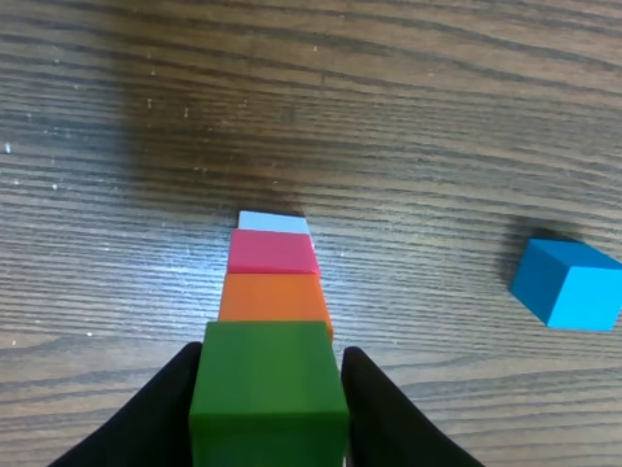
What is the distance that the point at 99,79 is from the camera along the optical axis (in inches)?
5.47

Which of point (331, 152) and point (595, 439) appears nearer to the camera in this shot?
point (331, 152)

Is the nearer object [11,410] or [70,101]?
[70,101]

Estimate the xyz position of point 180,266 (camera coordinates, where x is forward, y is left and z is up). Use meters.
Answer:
(0.167, 0.053, -0.013)

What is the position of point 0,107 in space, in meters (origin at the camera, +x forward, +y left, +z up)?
(0.137, 0.108, 0.044)

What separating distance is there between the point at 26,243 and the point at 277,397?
13.6 centimetres

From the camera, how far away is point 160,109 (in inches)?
5.71

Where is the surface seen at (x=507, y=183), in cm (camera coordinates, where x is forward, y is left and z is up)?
(17.3, -7.6, 1.9)

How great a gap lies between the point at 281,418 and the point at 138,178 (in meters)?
0.114

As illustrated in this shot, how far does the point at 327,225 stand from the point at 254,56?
67mm

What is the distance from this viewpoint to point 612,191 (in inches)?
7.09

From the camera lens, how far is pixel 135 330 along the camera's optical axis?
174 mm

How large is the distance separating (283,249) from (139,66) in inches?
3.15

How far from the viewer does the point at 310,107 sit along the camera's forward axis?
0.152 metres

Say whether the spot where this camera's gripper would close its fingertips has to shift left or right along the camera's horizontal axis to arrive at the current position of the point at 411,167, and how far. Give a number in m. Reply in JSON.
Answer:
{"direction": "right", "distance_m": 0.047}

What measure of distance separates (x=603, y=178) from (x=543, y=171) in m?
0.025

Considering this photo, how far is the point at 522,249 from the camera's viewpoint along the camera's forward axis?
184 millimetres

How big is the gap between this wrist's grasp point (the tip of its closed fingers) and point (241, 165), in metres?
0.082

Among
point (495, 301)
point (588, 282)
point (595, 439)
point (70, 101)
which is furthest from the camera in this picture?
point (595, 439)

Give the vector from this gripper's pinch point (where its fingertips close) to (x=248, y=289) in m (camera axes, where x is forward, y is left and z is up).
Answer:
(0.009, 0.007, 0.017)

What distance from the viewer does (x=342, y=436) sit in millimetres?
74

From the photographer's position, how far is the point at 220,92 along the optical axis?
0.479 ft

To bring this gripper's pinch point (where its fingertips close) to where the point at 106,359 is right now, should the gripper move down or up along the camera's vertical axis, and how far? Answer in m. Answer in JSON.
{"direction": "down", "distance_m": 0.024}

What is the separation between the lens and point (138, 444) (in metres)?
0.059

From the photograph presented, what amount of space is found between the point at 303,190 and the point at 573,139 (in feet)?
0.340

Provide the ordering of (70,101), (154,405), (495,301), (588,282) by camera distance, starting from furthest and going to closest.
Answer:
1. (495,301)
2. (588,282)
3. (70,101)
4. (154,405)
